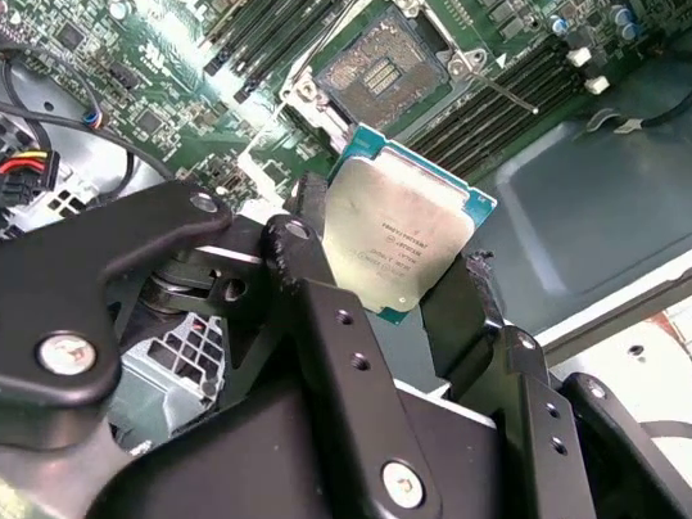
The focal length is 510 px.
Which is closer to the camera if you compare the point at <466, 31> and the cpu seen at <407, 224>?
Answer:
cpu seen at <407, 224>
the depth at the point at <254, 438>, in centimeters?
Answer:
6.6
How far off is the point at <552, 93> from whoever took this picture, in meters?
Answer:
0.289
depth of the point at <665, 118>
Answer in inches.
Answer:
9.5
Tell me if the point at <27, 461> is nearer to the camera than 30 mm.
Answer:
No
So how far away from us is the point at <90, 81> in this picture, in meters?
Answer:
0.294
